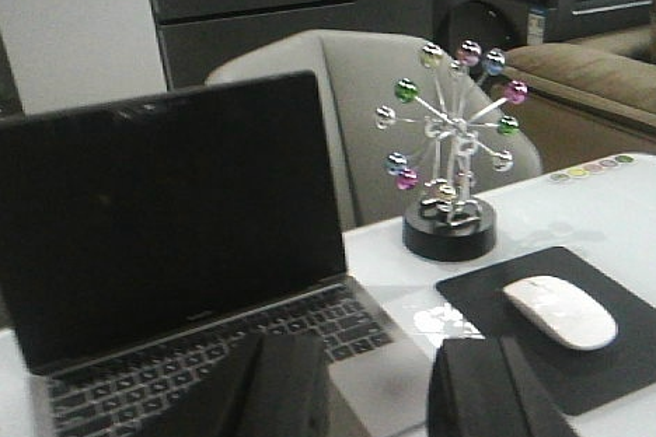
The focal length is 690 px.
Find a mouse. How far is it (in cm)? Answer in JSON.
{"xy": [561, 311], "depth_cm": 61.0}
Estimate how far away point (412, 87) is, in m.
0.66
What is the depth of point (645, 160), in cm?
94.0
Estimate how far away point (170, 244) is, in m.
0.61
